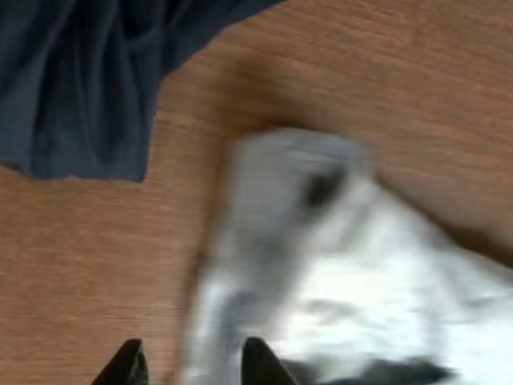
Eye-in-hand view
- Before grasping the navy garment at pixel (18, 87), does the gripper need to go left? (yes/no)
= Yes
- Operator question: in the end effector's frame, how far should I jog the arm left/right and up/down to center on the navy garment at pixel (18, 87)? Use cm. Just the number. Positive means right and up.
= -4.8, 4.1
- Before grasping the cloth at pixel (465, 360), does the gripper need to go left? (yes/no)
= No
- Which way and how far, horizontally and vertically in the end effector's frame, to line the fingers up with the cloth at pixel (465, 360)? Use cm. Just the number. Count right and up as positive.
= 14.4, -12.2
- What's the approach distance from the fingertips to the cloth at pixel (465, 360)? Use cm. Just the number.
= 12.1
